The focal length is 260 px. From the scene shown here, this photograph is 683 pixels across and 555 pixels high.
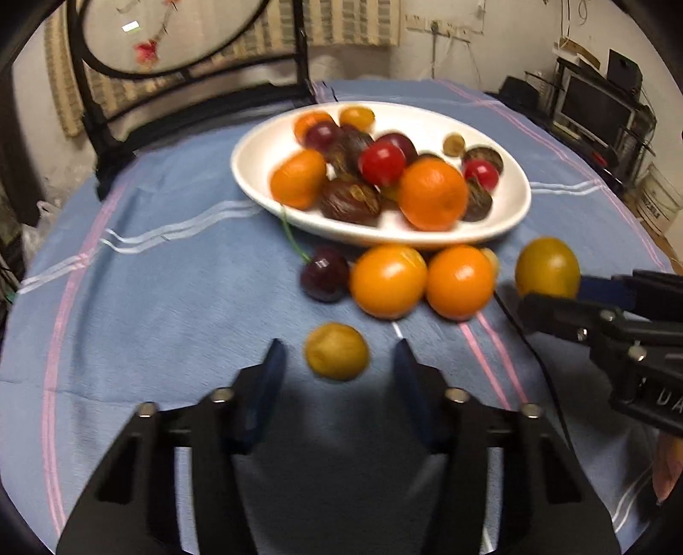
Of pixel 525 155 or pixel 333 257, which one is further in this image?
pixel 525 155

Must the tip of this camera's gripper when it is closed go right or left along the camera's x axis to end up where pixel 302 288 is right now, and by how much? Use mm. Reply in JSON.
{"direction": "left", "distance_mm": 19}

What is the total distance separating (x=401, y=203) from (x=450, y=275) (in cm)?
5.9

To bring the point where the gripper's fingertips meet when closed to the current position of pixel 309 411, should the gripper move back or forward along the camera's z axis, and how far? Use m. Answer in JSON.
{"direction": "back", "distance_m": 0.024}

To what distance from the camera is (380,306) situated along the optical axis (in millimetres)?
119

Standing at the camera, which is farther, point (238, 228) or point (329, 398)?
point (238, 228)

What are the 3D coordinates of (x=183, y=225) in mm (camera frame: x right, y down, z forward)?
(-130, -46, 190)

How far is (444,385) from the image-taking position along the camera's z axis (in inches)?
3.21

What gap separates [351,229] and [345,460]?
0.10 m

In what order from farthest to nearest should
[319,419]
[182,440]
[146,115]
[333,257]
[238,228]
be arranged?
[146,115], [238,228], [333,257], [319,419], [182,440]

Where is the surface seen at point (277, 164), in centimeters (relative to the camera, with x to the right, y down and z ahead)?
(-5.6, -10.7, 22.0)

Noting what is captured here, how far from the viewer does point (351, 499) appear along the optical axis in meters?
0.08

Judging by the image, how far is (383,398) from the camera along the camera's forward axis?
109mm

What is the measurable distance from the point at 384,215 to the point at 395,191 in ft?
0.07

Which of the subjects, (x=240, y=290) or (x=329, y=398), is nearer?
(x=329, y=398)

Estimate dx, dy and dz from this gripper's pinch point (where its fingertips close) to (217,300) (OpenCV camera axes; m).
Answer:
(-0.072, -0.023, 0.014)

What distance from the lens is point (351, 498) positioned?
0.08 metres

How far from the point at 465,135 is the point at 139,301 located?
0.34m

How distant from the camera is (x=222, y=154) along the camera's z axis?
0.27m

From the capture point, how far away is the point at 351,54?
2.468 ft

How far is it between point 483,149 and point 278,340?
23.6 centimetres

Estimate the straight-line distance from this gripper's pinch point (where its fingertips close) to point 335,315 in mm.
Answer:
18

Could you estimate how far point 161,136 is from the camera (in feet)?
0.95

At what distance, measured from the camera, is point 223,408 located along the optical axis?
6.7cm

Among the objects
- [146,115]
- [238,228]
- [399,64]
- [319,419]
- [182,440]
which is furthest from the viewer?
[399,64]

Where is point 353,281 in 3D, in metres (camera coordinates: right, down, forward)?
(0.007, 0.001, 0.124)

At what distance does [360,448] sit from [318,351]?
47 mm
